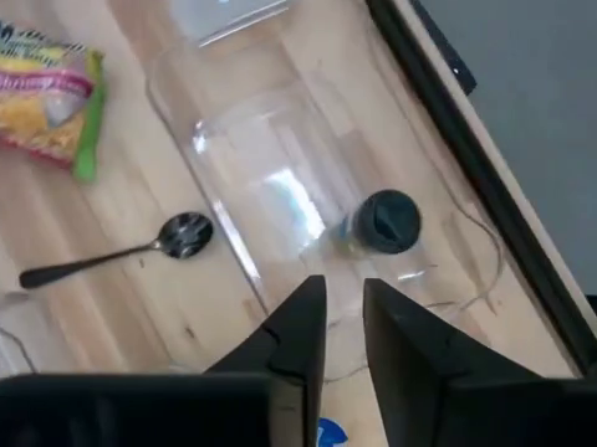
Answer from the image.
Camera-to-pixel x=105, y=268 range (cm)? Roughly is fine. 36
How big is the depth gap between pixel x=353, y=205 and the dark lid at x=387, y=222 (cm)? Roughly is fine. 11
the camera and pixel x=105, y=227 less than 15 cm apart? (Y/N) N.
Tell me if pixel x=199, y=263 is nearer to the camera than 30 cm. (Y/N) N.
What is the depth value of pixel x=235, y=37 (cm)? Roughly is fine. 40
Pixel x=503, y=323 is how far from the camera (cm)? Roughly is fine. 38
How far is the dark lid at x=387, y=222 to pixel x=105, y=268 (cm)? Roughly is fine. 25
